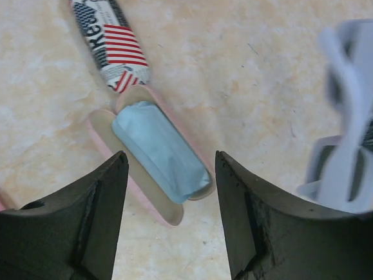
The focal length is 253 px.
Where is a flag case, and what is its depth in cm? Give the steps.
Position in the image: (105, 38)
Edges: (87, 45), (128, 25)
Span in the image = sqrt((128 - 87)^2 + (45 - 25)^2) = 46 px
Real span ≈ 5.9 cm
Distance = focal length * real span / span in the image = 253 * 5.9 / 46 = 32.5 cm
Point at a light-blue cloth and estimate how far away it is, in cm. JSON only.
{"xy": [157, 147], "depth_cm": 31.9}
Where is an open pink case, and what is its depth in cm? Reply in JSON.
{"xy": [105, 139], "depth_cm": 27.3}
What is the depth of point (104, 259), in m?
0.098
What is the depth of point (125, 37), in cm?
31.6
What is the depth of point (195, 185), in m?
0.301
